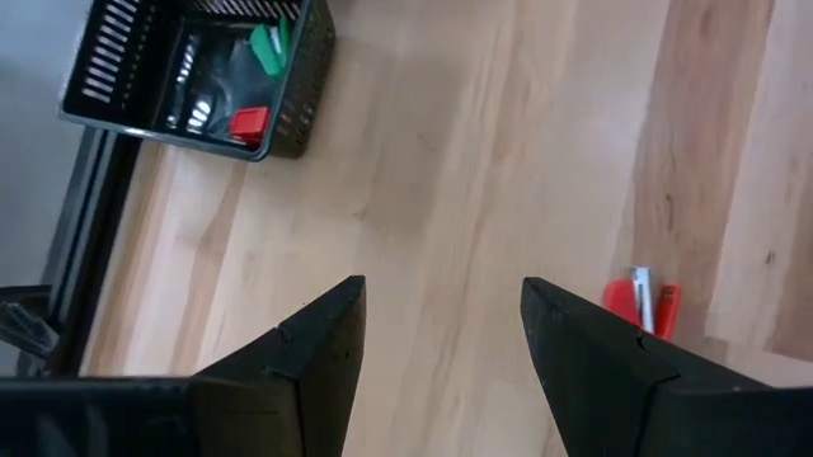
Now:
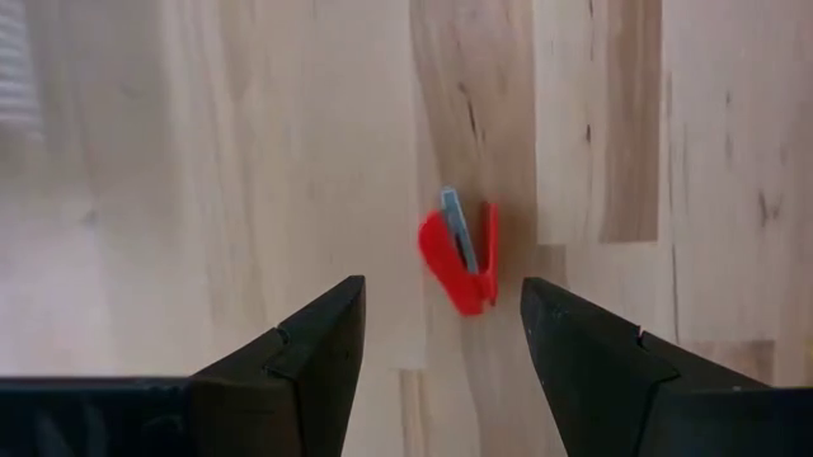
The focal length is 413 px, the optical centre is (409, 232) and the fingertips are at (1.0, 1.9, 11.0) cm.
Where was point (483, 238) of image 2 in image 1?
[659, 316]
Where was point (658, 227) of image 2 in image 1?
out of view
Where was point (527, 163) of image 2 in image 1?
[710, 267]
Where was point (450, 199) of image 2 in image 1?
[639, 274]
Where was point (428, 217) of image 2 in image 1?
[615, 281]
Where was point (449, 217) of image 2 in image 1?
[634, 287]
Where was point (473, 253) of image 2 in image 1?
[650, 321]
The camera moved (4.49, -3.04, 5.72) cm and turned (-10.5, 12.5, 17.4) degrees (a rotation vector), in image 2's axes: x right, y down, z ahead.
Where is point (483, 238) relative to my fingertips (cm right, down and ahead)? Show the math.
In image 1: (659, 316)
Lens distortion: small
Corrected for the turn = (659, 316) rotated by (10.5, -12.5, -17.4) degrees = (550, 178)
Shift in x = 550 − 483 = 67 px
Pixels from centre = 550 − 409 = 141 px
Depth = (focal length × move right − pixels from centre × move ahead) / shift = (413 × 4.49 − 141 × 5.72) / 67 = (1854.37 − 806.52) / 67 = 1047.85 / 67 = 15.6 cm
Right of the camera = (x − centre x) × depth / focal length = (483 − 409) × 15.6 / 413 = 2.8 cm
Down from the camera = (y − centre y) × depth / focal length = (238 − 232) × 15.6 / 413 = 0.2 cm
From the fingertips = (right, down, depth) − fingertips = (2.8, 0.2, 15.6) − (1.0, 1.9, 11.0) = (1.8, -1.7, 4.6) cm
Between the fingers? no
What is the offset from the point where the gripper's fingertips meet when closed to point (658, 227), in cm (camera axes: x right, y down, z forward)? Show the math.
In image 1: out of view, so can't triangulate
Depth by eye ≈ 15.1 cm
Right of the camera = (x − centre x) × depth / focal length = (658 − 409) × 15.1 / 413 = 9.1 cm
Down from the camera = (y − centre y) × depth / focal length = (227 − 232) × 15.1 / 413 = -0.2 cm
From the fingertips = (right, down, depth) − fingertips = (9.1, -0.2, 15.1) − (1.0, 1.9, 11.0) = (8.1, -2.1, 4.1) cm
Between the fingers? no
